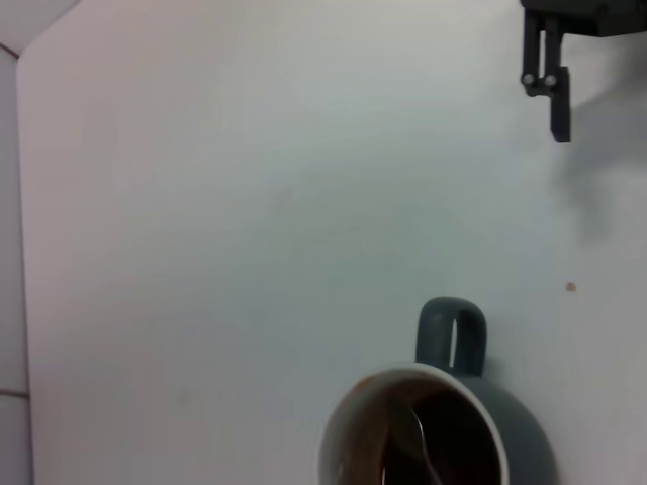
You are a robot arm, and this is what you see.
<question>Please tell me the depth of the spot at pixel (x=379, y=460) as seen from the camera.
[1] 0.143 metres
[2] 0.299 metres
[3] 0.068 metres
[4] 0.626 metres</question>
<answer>[2] 0.299 metres</answer>
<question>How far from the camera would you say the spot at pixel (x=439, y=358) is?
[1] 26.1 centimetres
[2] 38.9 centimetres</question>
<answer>[1] 26.1 centimetres</answer>
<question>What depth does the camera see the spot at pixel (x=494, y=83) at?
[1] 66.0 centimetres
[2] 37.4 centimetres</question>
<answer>[2] 37.4 centimetres</answer>
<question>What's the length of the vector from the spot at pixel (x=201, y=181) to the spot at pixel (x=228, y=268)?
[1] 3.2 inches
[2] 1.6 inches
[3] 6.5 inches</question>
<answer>[1] 3.2 inches</answer>
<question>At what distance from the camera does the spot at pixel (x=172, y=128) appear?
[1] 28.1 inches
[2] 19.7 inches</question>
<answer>[2] 19.7 inches</answer>
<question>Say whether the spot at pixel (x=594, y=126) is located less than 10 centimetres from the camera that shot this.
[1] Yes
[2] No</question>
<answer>[2] No</answer>
